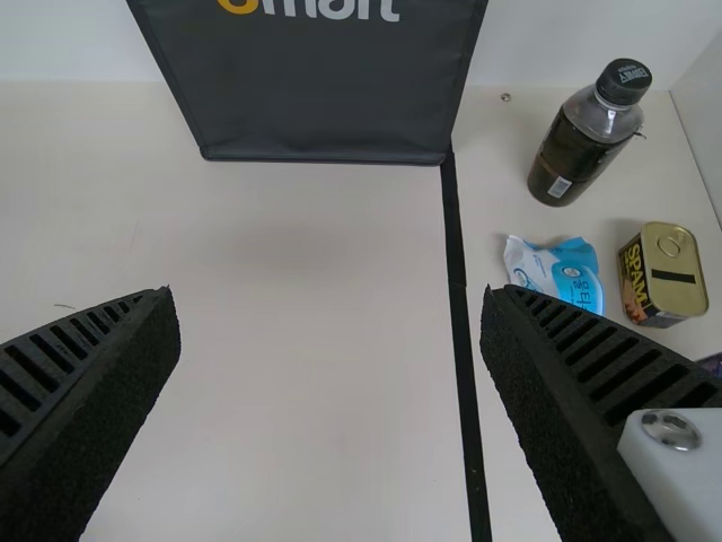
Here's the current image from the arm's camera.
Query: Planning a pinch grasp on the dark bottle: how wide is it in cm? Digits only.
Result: 7.4
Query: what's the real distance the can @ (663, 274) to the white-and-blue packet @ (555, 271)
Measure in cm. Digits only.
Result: 11.6
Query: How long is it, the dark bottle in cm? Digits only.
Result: 16.9
